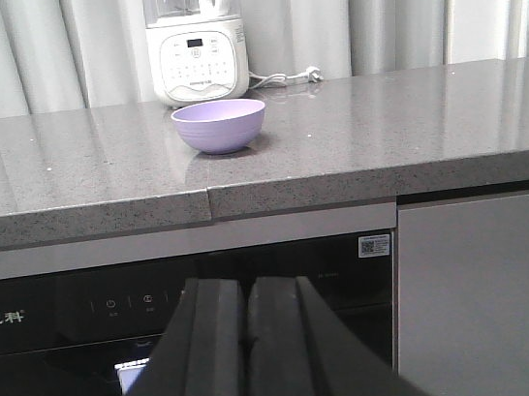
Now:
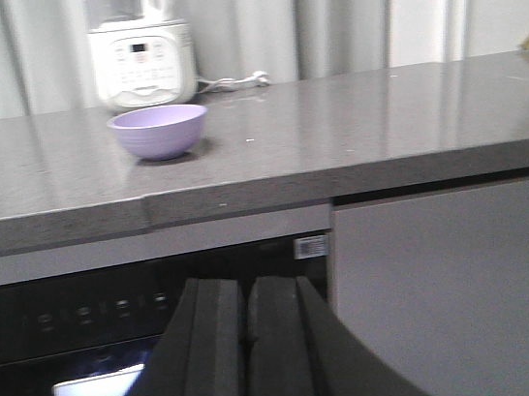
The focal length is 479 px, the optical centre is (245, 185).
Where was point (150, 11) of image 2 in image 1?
[206, 6]
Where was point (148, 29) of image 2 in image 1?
[204, 24]
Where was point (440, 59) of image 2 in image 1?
[501, 56]
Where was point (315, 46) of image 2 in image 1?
[369, 42]
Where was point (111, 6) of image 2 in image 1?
[168, 1]
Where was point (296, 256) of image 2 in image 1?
[360, 254]
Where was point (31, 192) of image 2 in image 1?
[98, 182]
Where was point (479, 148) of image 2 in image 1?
out of view
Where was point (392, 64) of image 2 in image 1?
[451, 61]
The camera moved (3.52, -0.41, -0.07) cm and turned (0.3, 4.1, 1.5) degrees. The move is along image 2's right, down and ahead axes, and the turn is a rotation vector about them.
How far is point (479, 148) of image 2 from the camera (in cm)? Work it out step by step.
Same point in image 1: out of view, so can't triangulate
Estimated depth ≈ 59.4 cm
